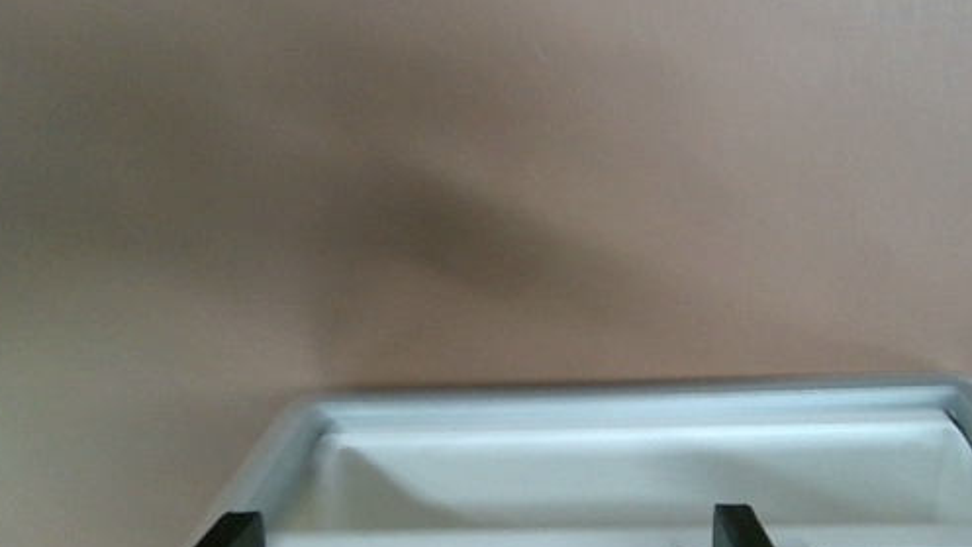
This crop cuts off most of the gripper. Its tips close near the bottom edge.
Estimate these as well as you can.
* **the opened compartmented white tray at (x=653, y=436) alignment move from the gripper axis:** 55 mm to the right, then 29 mm down
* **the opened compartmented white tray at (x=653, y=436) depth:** 304 mm
